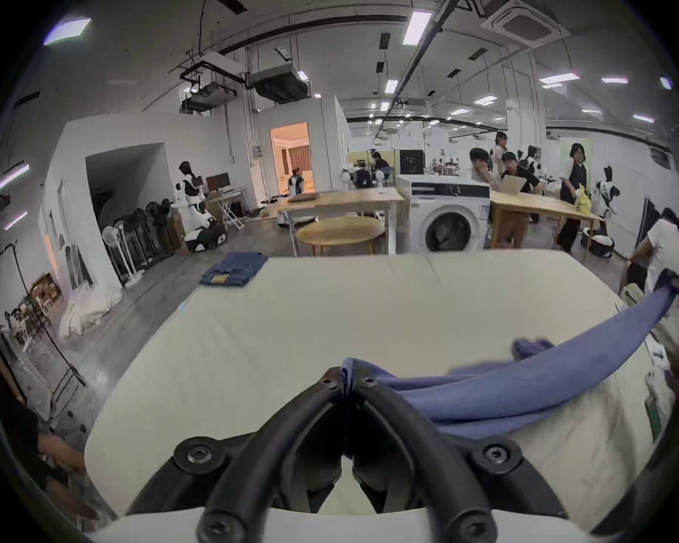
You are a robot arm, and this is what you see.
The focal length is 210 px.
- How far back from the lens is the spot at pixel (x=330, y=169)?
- About 18.1 feet
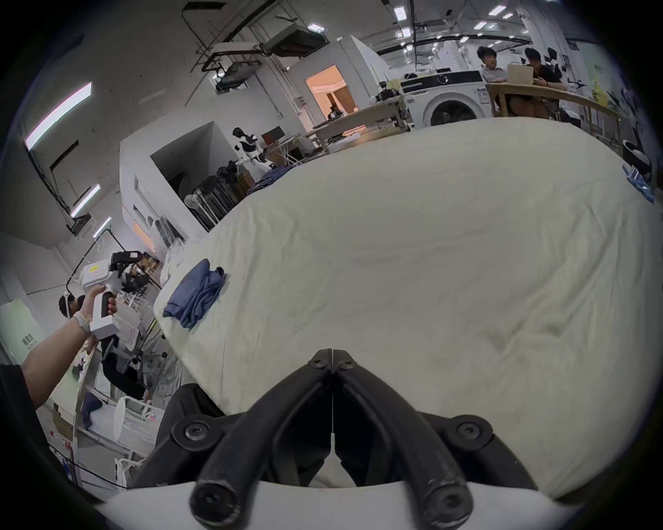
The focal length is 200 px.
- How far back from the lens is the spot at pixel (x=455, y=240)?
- About 0.7 feet
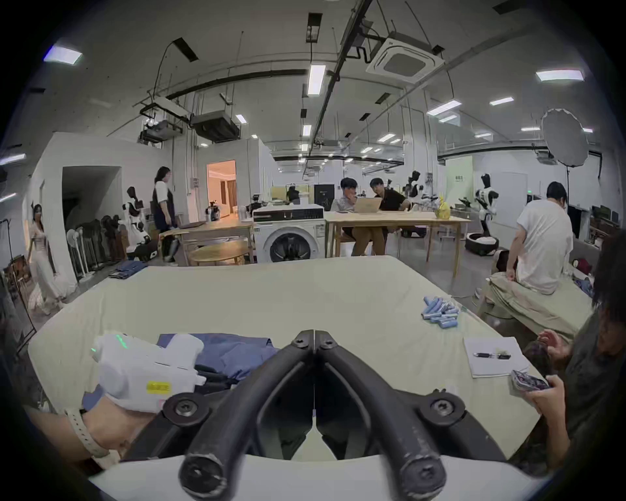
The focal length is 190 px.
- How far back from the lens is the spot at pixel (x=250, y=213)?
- About 9.1 feet
